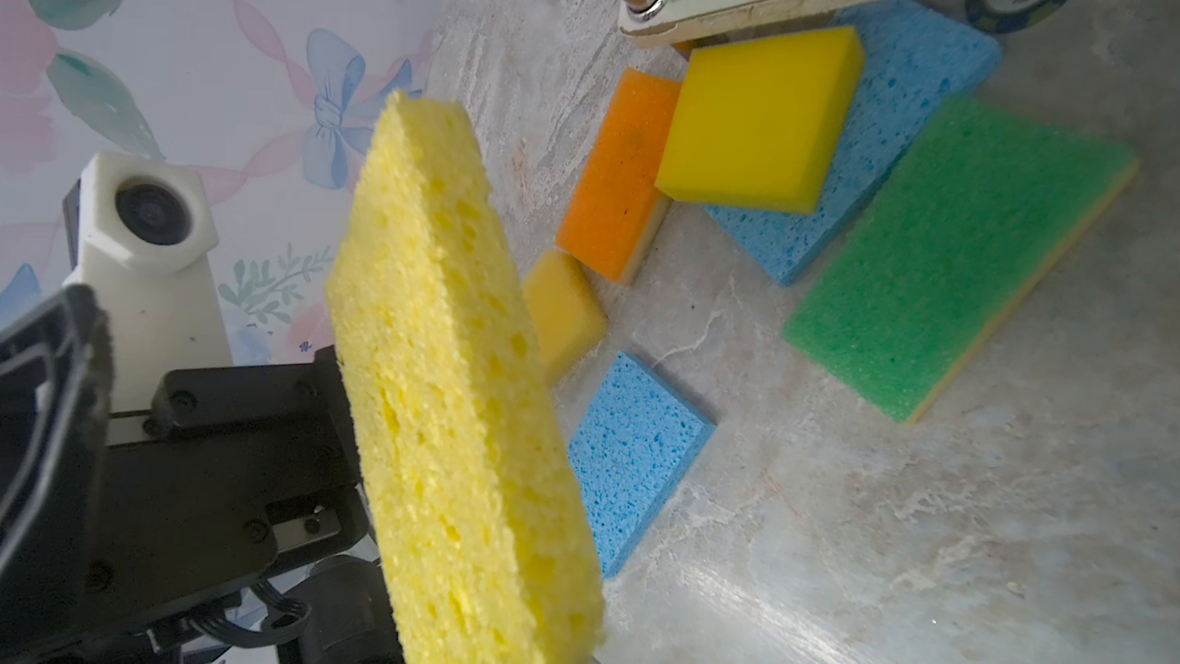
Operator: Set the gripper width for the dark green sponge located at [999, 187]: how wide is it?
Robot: ~71 mm
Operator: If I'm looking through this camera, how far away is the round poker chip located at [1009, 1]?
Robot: ~221 mm
